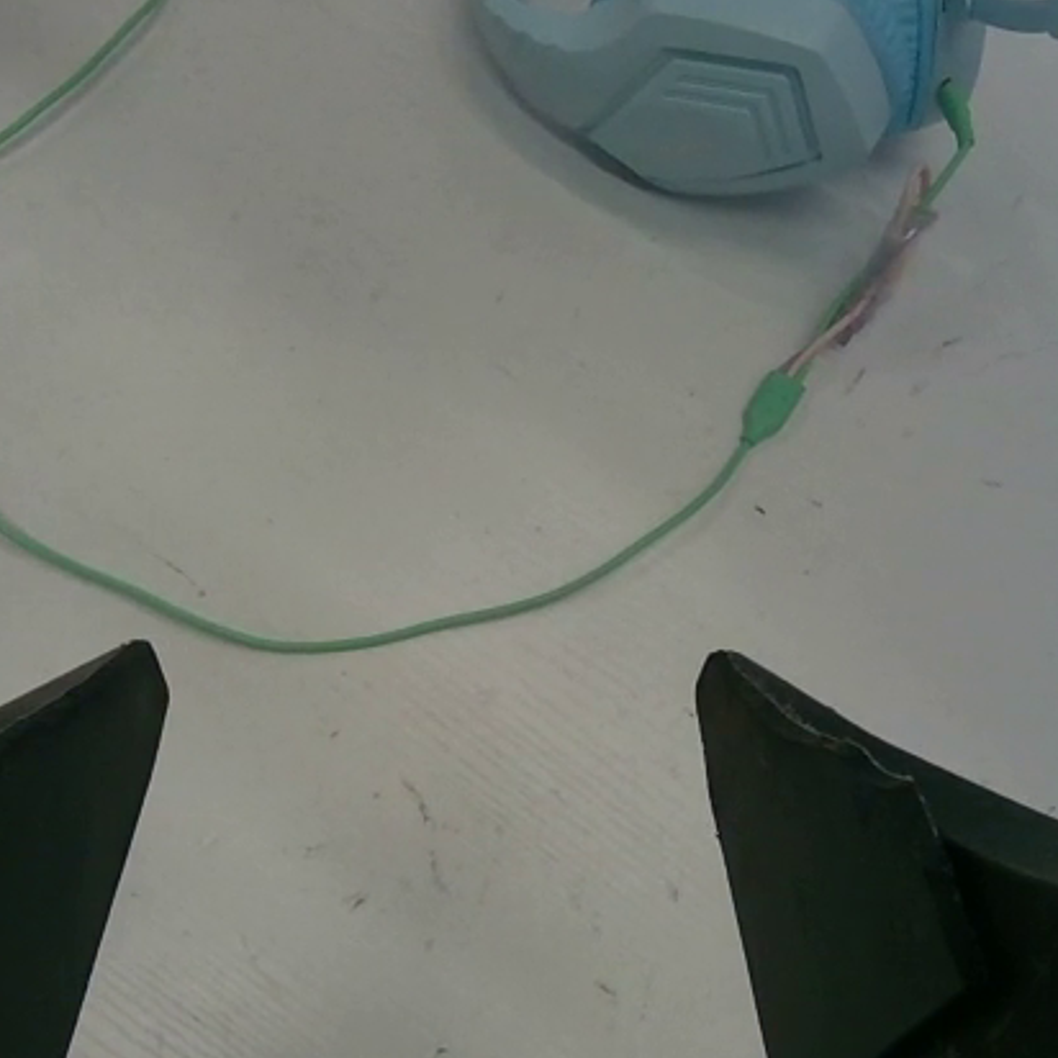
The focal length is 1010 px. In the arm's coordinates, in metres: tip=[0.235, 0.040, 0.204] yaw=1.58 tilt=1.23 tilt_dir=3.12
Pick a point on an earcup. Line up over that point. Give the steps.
Earcup: at (876, 29)
Spot straight below the gripper: (410, 812)
Error right in the picture ≈ 0.144 m
Error up in the picture ≈ 0.239 m
Picture right, in the arm's axes = (cos(yaw), sin(yaw)) = (cos(1.58), sin(1.58)) = (-0.009, 1.000)
Picture up, in the arm's axes = (-sin(yaw), cos(yaw)) = (-1.000, -0.009)
Move = error right × picture right + error up × picture up = 0.144 × (-0.009, 1.000) + 0.239 × (-1.000, -0.009) = (-0.240, 0.142) m
New position = tip + move = (0.235, 0.040) + (-0.240, 0.142) = (-0.005, 0.182) m
Length of the move = √((-0.240)² + 0.142²) = 0.279 m
Lined up to begin with (within 0.02 m)? 0.279 ≥ 0.02, so no
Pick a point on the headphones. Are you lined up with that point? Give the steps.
Headphones: at (735, 62)
Spot straight below the gripper: (410, 812)
Error right in the picture ≈ 0.098 m
Error up in the picture ≈ 0.228 m
Picture right, in the arm's axes = (cos(yaw), sin(yaw)) = (cos(1.58), sin(1.58)) = (-0.009, 1.000)
Picture up, in the arm's axes = (-sin(yaw), cos(yaw)) = (-1.000, -0.009)
Move = error right × picture right + error up × picture up = 0.098 × (-0.009, 1.000) + 0.228 × (-1.000, -0.009) = (-0.229, 0.096) m
New position = tip + move = (0.235, 0.040) + (-0.229, 0.096) = (0.006, 0.136) m
Length of the move = √((-0.229)² + 0.096²) = 0.248 m
Lined up (within 0.02 m)? 0.248 ≥ 0.02, so no
